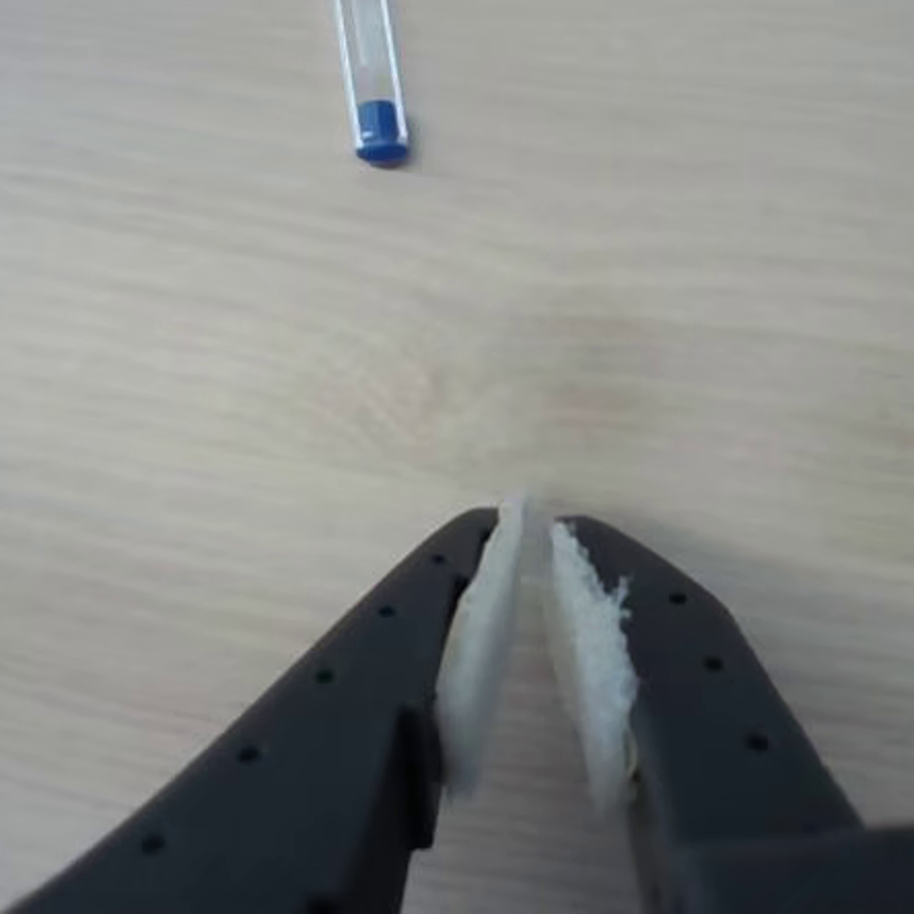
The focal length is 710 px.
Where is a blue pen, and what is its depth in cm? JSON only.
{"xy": [367, 52], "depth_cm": 14.2}
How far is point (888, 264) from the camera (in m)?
0.131
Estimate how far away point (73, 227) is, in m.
0.141
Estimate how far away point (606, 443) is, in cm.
13.0
